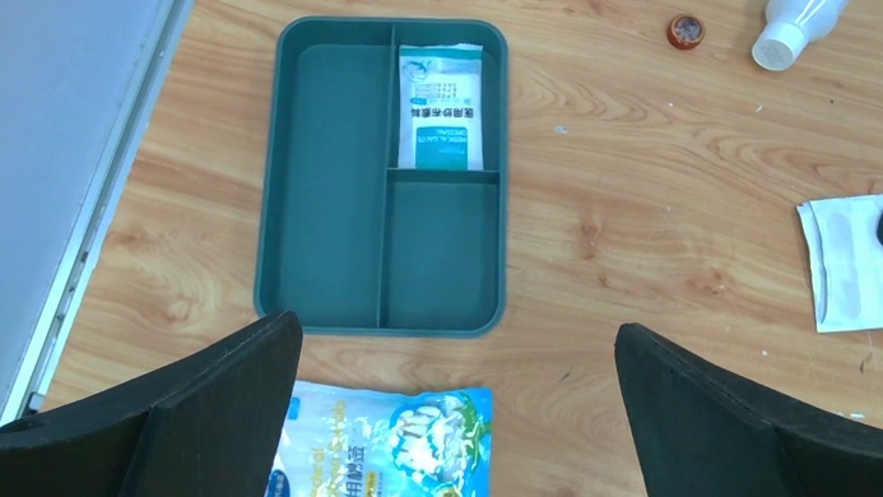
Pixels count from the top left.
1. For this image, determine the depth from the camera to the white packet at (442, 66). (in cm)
Roughly 39.3 cm.
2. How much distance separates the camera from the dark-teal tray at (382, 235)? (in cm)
Its depth is about 35.4 cm.
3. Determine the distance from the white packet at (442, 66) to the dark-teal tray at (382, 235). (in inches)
I get 5.3 in.
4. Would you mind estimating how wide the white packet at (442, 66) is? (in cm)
5.6 cm or so.
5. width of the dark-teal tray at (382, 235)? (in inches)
6.2 in, roughly.
